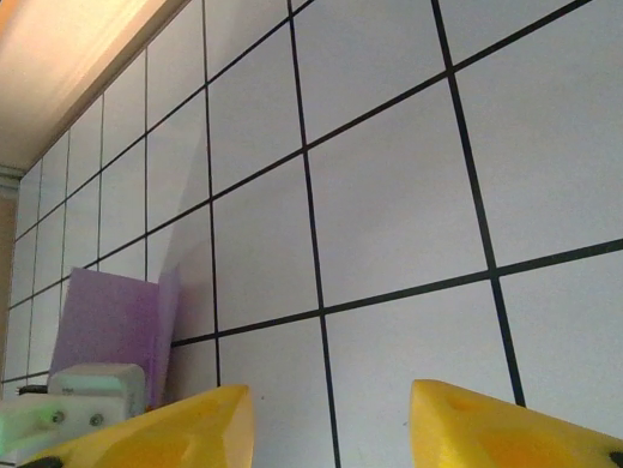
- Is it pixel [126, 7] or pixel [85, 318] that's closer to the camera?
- Pixel [85, 318]
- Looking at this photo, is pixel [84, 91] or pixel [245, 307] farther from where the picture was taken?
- Pixel [84, 91]
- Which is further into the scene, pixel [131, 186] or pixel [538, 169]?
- Pixel [131, 186]
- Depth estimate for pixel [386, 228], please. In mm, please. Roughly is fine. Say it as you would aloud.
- Two hundred forty-one millimetres
